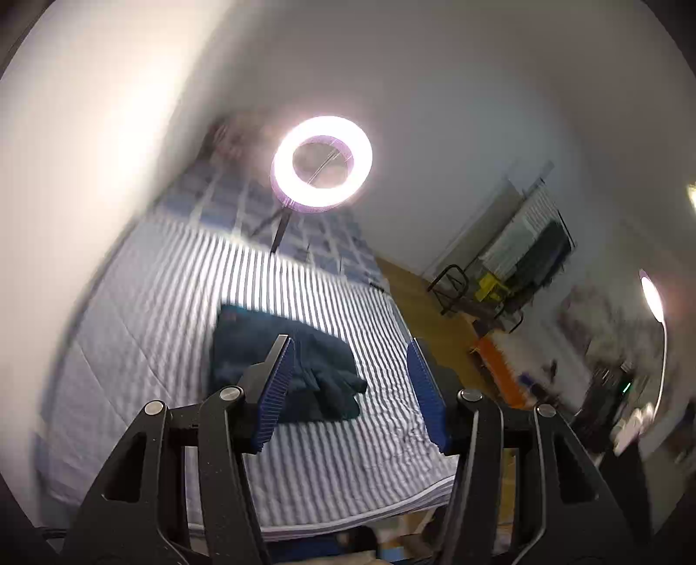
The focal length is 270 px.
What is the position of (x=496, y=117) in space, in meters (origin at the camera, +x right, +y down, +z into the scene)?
(1.287, -1.371, 1.753)

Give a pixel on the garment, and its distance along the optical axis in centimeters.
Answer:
[313, 371], 49.3 centimeters

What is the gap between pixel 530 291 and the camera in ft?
8.06

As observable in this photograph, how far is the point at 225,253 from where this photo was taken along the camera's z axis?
27.41 inches

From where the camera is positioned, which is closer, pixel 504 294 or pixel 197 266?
pixel 197 266

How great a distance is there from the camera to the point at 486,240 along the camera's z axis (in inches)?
103.50

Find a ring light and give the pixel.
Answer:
[322,163]

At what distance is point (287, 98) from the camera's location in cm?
134.4

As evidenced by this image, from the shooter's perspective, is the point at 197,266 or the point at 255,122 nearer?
the point at 197,266

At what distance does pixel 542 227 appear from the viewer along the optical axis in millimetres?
2133

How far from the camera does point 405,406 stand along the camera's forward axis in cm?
66.1

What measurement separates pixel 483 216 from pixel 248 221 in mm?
2367

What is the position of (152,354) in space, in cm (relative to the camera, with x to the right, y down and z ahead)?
(-34.5, 13.9, 36.6)

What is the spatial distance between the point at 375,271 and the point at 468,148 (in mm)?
1537

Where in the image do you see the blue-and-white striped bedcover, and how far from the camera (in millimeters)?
(174, 304), 472 millimeters

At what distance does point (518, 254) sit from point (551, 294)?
1378 millimetres

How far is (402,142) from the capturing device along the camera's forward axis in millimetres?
1772

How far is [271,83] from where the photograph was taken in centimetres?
124.7

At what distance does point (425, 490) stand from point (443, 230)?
232.0 cm

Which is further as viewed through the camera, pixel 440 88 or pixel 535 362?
pixel 535 362
